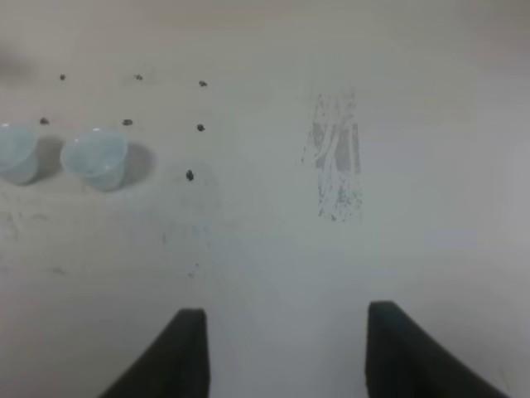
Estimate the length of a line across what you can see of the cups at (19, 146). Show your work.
Actual span ≈ 5.7 cm
Opposite edges: (19, 123), (19, 184)
Span in pixels = 184 - 123 = 61 px
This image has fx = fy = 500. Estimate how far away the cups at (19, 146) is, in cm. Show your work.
Distance from the camera = focal length * actual span / span in pixels = 500 * 5.7 / 61 = 46.7 cm
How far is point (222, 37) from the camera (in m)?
0.62
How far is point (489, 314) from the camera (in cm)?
10.7
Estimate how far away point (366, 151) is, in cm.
49.2
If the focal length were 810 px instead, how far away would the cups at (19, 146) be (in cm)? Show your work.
Distance from the camera = focal length * actual span / span in pixels = 810 * 5.7 / 61 = 75.7 cm
